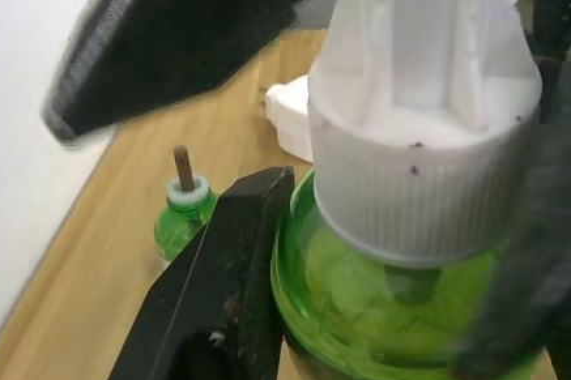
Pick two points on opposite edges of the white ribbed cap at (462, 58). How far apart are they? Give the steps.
Real size ≈ 2.5 cm
Endpoints: (330, 30), (538, 75)
Size in pixels = √((538 − 330)² + (75 − 30)²) = 213 px
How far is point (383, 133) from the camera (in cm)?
5.5
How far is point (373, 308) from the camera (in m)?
0.065
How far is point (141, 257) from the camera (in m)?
0.298
